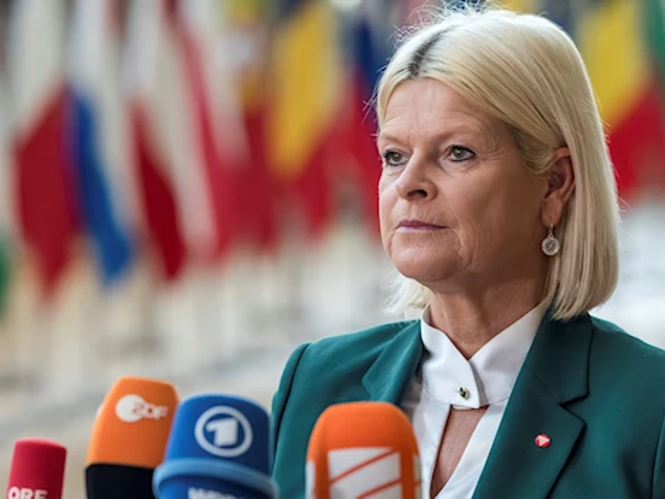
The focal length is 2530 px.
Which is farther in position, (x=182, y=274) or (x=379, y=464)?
(x=182, y=274)

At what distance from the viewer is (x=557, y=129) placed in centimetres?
432

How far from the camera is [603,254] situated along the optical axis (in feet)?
14.5

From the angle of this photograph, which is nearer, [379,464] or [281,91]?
[379,464]

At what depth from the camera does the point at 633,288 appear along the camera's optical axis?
22404 mm

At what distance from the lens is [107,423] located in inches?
118

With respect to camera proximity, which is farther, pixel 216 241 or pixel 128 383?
pixel 216 241

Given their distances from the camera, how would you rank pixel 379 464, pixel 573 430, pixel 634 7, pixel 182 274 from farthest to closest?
pixel 634 7 > pixel 182 274 > pixel 573 430 > pixel 379 464

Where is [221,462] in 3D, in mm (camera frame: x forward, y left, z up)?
(2556, 112, -215)

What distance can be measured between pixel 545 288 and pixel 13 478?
1645mm

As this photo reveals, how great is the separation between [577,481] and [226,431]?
137 centimetres

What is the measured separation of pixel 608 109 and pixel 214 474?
1617 centimetres

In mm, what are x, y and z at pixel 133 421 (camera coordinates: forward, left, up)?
(3010, 236, -205)

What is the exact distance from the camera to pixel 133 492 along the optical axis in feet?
9.54

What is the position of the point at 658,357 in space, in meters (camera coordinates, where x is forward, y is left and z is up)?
(4.07, -0.53, -0.17)

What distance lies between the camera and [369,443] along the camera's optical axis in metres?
2.82

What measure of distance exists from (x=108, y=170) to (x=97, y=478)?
10.5 m

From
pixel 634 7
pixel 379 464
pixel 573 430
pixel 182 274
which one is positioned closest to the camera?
pixel 379 464

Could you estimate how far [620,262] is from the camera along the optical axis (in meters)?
4.45

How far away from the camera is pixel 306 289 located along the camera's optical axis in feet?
65.4

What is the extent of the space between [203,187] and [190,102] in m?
0.55

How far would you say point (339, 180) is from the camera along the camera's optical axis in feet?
59.4

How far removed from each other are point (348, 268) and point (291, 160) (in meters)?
5.88
